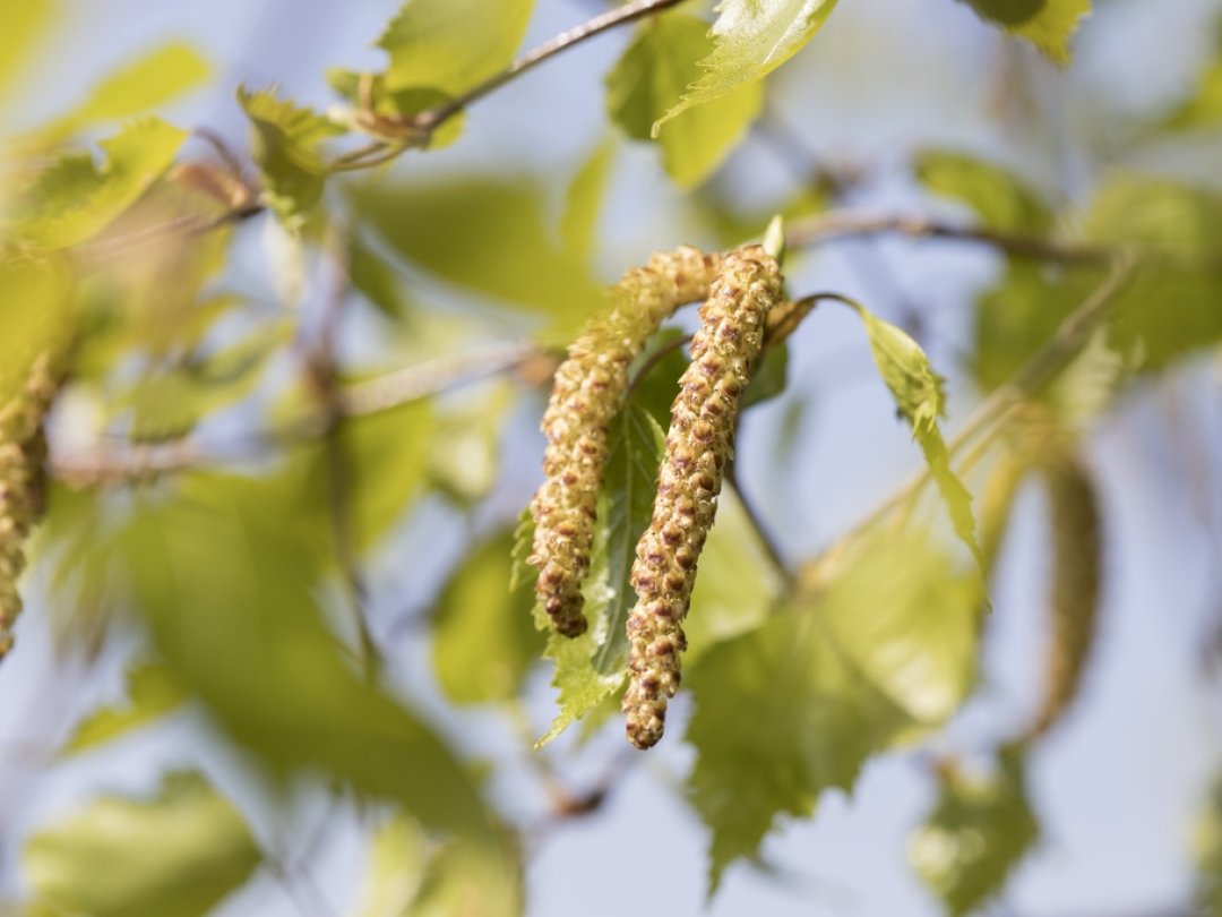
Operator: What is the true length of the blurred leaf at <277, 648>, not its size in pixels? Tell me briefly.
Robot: I'd say 3.4 centimeters.
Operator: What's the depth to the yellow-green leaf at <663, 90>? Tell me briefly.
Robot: Estimated at 26.6 centimeters.
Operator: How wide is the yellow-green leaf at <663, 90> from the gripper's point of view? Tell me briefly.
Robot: About 1.7 centimeters.
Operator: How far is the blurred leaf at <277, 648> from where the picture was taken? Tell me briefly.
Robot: It's about 16.2 centimeters away.
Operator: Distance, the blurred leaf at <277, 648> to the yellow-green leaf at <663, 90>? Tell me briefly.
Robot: It comes to 12.3 centimeters.
